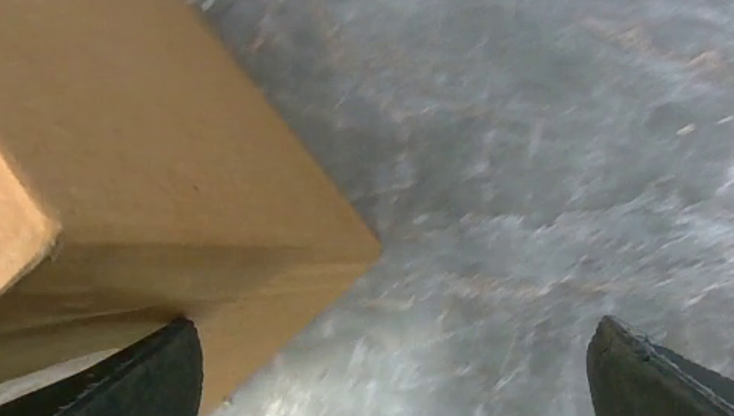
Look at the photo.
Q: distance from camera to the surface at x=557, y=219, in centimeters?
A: 22 cm, roughly.
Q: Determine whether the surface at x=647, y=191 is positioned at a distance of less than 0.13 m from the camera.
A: Nope
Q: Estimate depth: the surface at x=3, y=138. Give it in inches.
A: Somewhere near 4 in.
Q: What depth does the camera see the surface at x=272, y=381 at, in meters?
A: 0.25 m, roughly.
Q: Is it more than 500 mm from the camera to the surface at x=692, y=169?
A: Nope
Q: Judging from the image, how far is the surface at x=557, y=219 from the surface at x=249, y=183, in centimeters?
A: Close to 11 cm.
